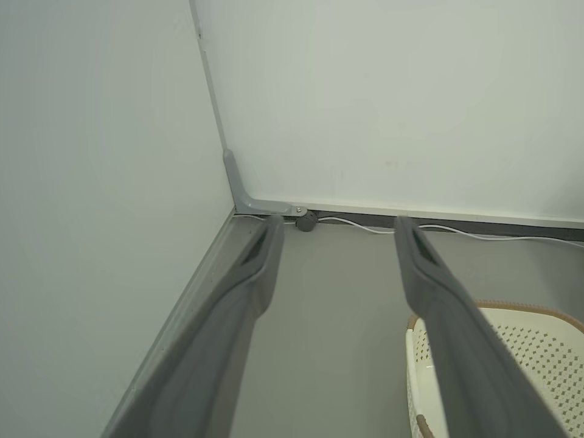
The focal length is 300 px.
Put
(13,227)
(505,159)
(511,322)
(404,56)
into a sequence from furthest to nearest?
1. (505,159)
2. (404,56)
3. (511,322)
4. (13,227)

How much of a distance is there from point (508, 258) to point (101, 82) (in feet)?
2.682

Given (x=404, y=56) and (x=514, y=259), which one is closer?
(x=404, y=56)

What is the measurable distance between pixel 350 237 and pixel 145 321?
460 mm

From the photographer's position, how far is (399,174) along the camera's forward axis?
26.17 inches

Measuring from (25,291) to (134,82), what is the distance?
0.920 feet

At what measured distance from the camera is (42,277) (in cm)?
31.9

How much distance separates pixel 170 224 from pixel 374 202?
18.05 inches

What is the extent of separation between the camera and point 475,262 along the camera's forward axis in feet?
2.083

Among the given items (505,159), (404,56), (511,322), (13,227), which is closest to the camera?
(13,227)

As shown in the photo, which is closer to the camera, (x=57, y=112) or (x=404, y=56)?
(x=57, y=112)

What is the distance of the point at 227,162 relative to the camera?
0.688 meters

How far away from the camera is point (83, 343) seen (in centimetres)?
37.0

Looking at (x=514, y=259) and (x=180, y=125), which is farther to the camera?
(x=514, y=259)

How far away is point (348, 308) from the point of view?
0.582 meters

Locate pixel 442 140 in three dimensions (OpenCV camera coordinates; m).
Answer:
(0.322, -0.168, 0.595)

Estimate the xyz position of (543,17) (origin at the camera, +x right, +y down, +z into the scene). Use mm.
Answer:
(423, -343, 425)

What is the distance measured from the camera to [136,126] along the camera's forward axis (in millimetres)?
426

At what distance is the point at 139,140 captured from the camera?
1.420 ft

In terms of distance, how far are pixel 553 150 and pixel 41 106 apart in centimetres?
83.6

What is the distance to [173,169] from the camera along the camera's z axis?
20.28 inches

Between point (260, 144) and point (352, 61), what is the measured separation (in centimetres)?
26.8

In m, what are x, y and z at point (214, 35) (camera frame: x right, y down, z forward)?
(-0.145, -0.344, 0.557)
